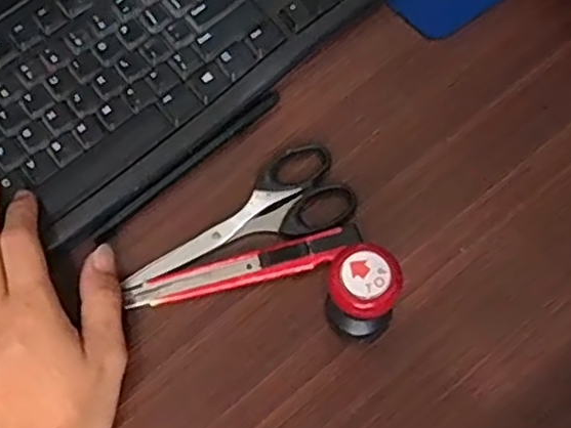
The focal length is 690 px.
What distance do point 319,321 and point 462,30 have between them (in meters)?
0.22

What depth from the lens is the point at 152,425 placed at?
1.257ft

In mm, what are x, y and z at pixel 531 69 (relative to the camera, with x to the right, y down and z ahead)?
(161, -95, 467)

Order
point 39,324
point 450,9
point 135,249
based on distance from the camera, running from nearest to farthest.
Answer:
point 39,324, point 135,249, point 450,9

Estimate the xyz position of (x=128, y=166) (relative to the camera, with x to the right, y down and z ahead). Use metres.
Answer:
(-0.098, -0.030, 0.427)

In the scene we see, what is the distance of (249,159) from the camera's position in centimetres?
43.3

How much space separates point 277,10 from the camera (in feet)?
1.50

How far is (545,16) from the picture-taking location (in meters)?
0.47

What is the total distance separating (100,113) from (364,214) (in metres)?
0.18

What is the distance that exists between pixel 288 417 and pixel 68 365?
12.3 centimetres

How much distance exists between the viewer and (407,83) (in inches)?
18.08

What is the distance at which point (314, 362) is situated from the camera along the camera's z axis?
391 millimetres

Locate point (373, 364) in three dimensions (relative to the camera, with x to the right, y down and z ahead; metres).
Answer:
(0.049, 0.084, 0.389)

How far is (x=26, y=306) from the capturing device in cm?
35.7

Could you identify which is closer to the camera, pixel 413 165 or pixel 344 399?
pixel 344 399

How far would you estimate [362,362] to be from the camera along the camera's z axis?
15.32 inches

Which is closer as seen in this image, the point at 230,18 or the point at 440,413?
the point at 440,413

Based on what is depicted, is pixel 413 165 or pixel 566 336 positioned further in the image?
pixel 413 165

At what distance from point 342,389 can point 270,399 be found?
0.04 meters

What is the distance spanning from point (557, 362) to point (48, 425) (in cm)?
27.1

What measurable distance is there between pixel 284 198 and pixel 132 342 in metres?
0.12

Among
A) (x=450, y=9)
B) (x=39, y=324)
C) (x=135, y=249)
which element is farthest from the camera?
(x=450, y=9)

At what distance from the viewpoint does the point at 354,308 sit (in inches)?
13.20
